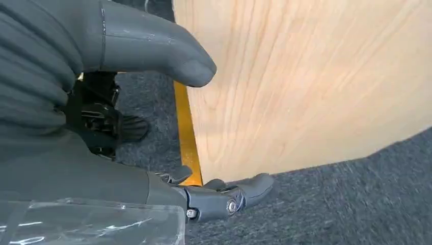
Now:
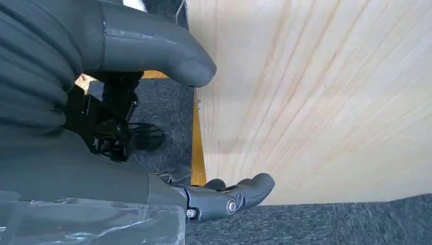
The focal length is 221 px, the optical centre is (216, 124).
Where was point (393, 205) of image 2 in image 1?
[370, 160]
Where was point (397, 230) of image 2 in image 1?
[375, 181]
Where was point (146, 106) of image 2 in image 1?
[127, 99]
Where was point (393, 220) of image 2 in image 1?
[371, 173]
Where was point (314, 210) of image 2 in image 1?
[301, 175]
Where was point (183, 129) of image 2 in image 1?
[167, 117]
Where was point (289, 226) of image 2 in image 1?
[280, 193]
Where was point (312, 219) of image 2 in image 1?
[301, 183]
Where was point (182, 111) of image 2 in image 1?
[164, 99]
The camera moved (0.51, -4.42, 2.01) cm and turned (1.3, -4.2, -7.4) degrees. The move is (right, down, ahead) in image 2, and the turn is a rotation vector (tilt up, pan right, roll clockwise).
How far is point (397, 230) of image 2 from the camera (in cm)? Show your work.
Match in image 1: (375, 181)
Lens distortion: small
With the camera's turn undone = (375, 181) rotated by (-1.3, 4.2, 7.4) degrees = (392, 212)
Parallax in y = 212 - 230 = -18 px
Pixels from centre = 212 - 124 = 88 px
Depth = (focal length * move down - pixels from centre * move ahead) / parallax = (221 * (-4.42) - 88 * 2.01) / (-18) = (-976.82 - 176.88) / (-18) = -1153.7 / (-18) = 64.1 cm
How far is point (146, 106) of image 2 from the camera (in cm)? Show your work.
Match in image 1: (127, 99)
Lens distortion: small
With the camera's turn undone = (127, 99) rotated by (-1.3, 4.2, 7.4) degrees = (149, 95)
Parallax in y = 95 - 106 = -11 px
Pixels from centre = 95 - 124 = -29 px
Depth = (focal length * move down - pixels from centre * move ahead) / parallax = (221 * (-4.42) - (-29) * 2.01) / (-11) = (-976.82 - (-58.29)) / (-11) = -918.53 / (-11) = 83.5 cm
